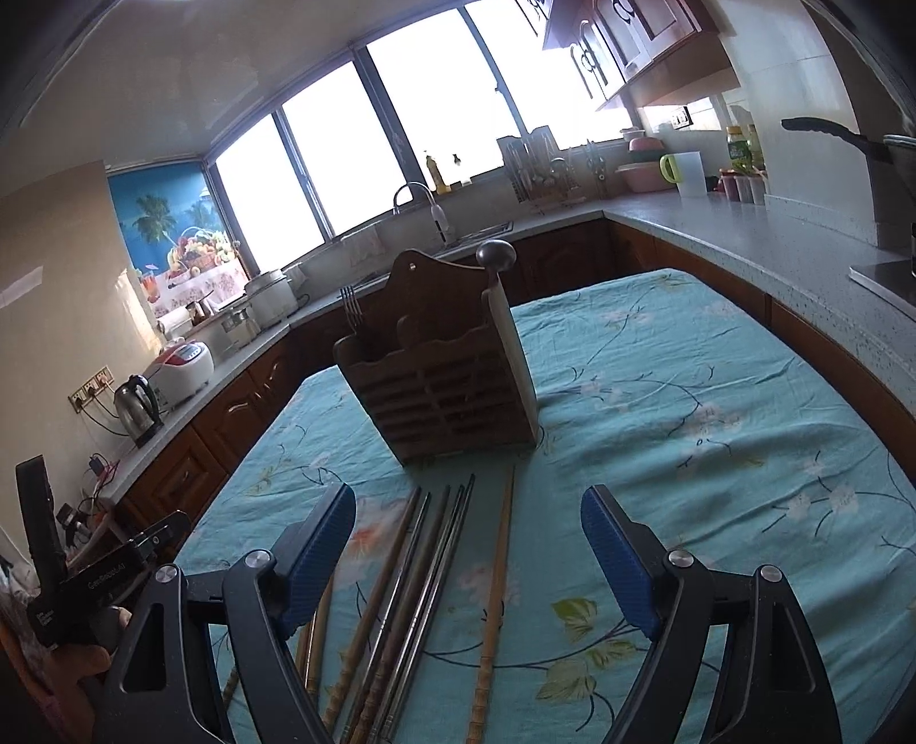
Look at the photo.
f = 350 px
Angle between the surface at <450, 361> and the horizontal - 88 degrees
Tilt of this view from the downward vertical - 65 degrees
